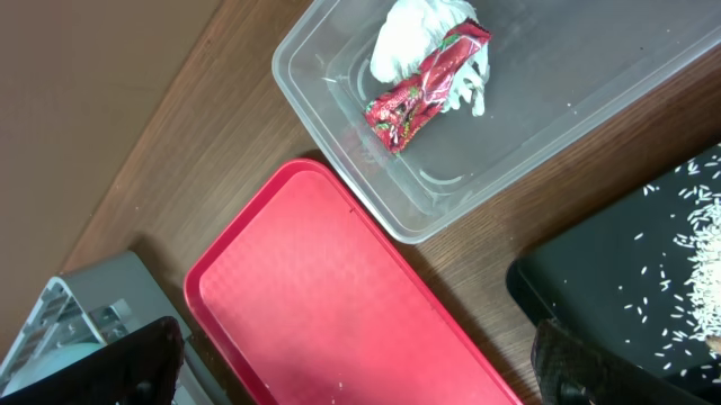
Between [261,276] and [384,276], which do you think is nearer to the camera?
[384,276]

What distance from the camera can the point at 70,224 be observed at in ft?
1.887

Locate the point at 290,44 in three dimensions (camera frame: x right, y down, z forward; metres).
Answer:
(-0.050, -0.118, 0.273)

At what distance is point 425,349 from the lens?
38.5 cm

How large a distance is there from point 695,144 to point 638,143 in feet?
0.116

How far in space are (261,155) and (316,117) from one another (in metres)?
0.168

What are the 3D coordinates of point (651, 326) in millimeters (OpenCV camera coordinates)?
(245, 105, 301)

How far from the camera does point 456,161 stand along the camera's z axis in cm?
34.0

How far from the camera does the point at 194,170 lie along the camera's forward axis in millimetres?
476

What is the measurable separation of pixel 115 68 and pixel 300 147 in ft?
0.723

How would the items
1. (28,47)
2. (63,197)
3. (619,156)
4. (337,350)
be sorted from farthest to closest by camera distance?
1. (63,197)
2. (337,350)
3. (28,47)
4. (619,156)

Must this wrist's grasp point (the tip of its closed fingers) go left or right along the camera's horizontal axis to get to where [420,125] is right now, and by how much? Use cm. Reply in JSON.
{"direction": "right", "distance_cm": 5.7}

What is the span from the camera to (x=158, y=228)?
1.715 feet

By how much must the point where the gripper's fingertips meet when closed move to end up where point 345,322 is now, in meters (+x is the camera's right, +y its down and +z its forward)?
(-0.013, 0.104, 0.325)

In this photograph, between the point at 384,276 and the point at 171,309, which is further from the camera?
the point at 171,309

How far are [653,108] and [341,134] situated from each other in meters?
0.242

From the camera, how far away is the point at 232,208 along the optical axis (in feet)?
1.513

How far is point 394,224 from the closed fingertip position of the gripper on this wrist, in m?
0.177

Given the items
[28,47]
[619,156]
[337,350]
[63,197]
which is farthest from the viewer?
[63,197]

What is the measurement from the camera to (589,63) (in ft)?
0.942

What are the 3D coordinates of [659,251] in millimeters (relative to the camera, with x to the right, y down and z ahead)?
(242, 40, 289)

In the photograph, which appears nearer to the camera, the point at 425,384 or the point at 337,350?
the point at 425,384

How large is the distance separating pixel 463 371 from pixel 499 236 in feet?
0.485

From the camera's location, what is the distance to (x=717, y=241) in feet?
0.898

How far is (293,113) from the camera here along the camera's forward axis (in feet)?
1.321

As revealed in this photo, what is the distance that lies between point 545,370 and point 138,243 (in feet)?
1.944

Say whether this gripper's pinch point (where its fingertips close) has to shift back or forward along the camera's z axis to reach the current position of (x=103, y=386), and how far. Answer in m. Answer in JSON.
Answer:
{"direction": "back", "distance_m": 0.029}
